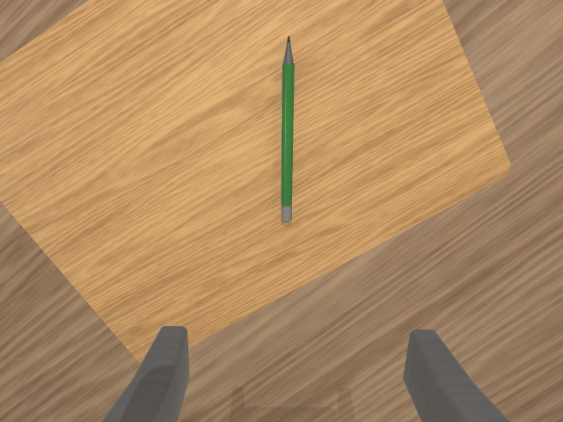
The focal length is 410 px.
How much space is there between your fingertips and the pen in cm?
18.0 centimeters
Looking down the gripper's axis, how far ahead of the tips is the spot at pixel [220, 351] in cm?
18.0 centimeters
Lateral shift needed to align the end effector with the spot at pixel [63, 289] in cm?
left: 16.8 centimeters
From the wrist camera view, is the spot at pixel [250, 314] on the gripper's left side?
yes
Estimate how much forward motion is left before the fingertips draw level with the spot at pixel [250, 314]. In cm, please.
18.1 centimeters
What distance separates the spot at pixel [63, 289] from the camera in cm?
31.6 centimeters
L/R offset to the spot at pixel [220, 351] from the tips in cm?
left: 5.1 centimeters
